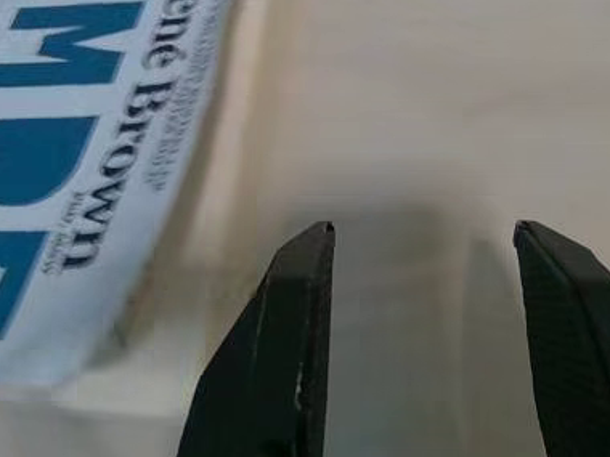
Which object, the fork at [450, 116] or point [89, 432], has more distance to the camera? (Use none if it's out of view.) none
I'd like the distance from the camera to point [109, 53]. 16.1 cm.
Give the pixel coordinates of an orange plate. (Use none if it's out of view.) none
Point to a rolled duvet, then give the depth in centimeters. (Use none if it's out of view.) none
